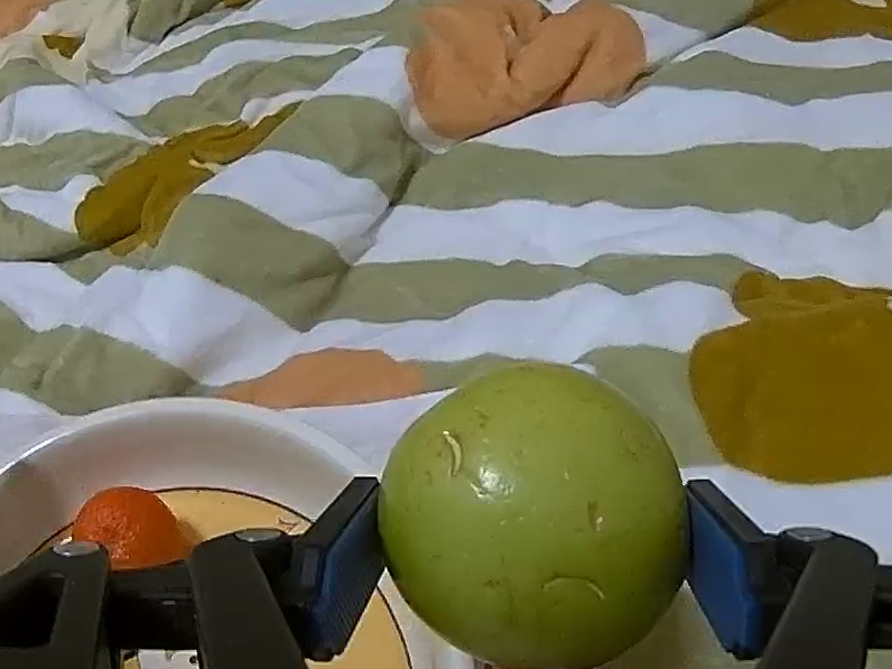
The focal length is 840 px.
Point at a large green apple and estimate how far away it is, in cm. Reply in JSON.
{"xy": [530, 500], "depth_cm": 11.4}
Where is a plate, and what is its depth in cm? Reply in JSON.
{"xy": [232, 465], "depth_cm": 25.7}
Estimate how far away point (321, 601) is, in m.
0.098
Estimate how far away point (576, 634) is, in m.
0.113
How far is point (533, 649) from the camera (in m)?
0.114
